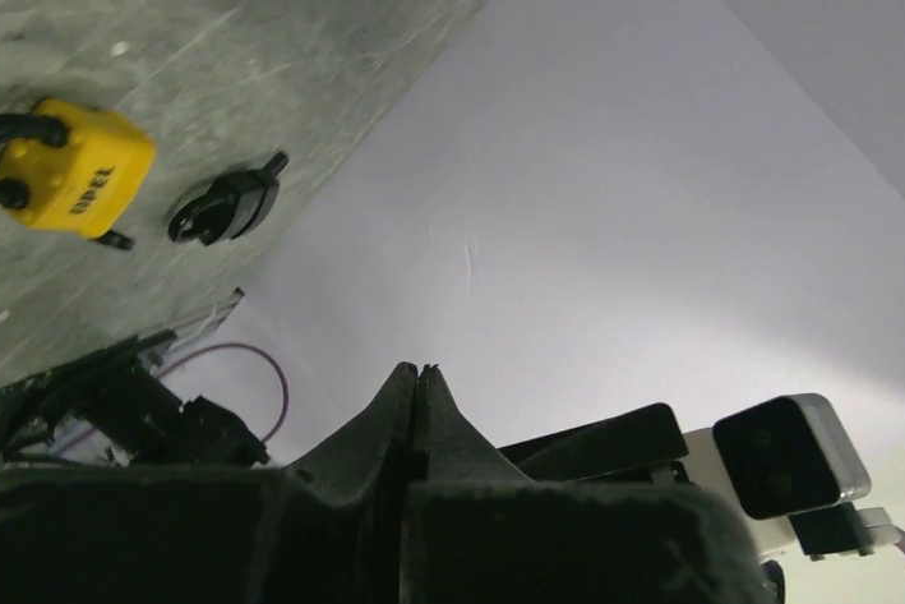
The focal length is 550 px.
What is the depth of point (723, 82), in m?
0.724
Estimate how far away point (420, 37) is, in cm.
53.2
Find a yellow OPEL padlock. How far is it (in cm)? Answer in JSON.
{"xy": [63, 181], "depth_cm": 19.2}
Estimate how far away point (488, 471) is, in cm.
7.9
